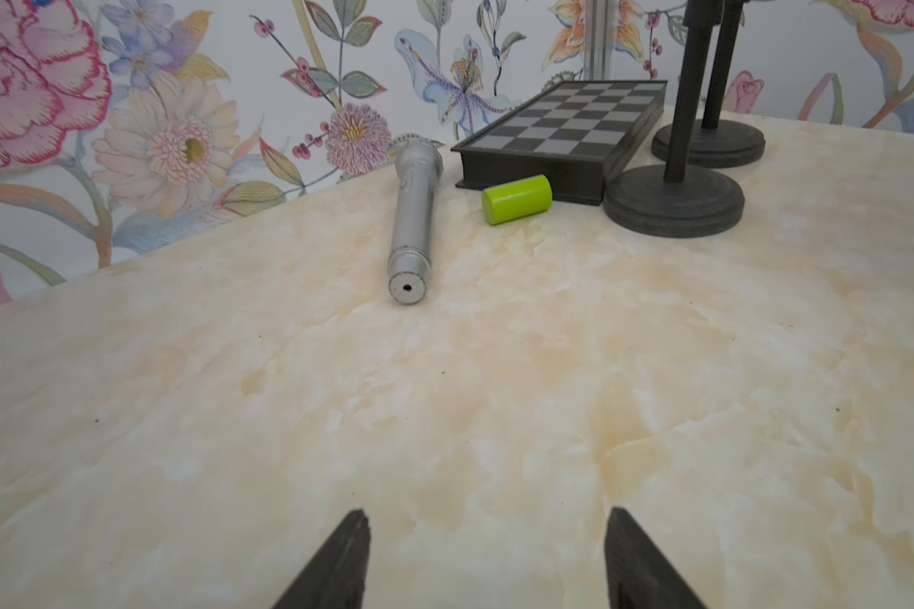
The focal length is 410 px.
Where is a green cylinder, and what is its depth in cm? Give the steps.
Position in the image: (517, 199)
Opposite edges: (483, 208), (551, 191)
Span in the image = sqrt((551 - 483)**2 + (208 - 191)**2) = 70 px
True span ~ 6.3 cm
Depth = focal length * true span / span in the image = 410 * 6.3 / 70 = 36.9 cm
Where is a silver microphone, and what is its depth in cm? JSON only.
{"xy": [419, 159], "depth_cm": 40.6}
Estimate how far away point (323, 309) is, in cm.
29.5
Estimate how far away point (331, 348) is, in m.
0.261
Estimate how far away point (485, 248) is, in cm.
34.2
